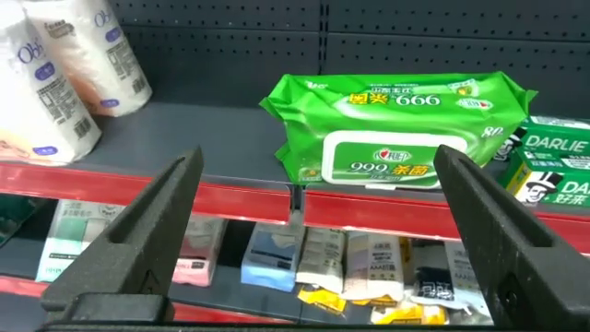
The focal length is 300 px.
From the image, the width of the green wipes pack at [400, 129] is estimated at 10.9 centimetres.
The green box at [553, 166] appears at a camera distance of 27.2 centimetres.
Lengthwise, the green wipes pack at [400, 129] comes in at around 18.9 centimetres.
The estimated distance from the green wipes pack at [400, 129] to the green box at [553, 166] is 15.1 centimetres.
